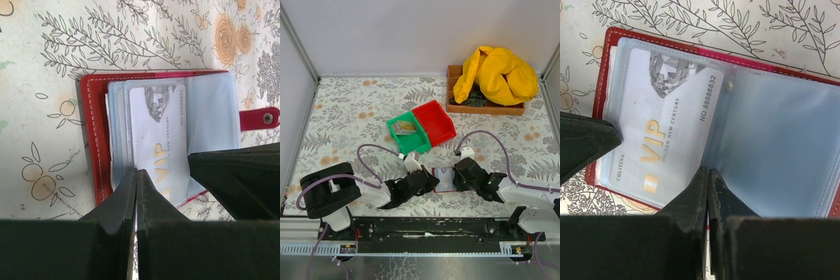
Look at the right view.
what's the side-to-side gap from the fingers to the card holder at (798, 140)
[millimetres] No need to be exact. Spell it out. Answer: Forty-six millimetres to the right.
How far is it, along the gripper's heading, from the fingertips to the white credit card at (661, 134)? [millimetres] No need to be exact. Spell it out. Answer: Seventeen millimetres.
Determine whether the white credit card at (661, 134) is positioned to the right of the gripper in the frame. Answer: Nope.
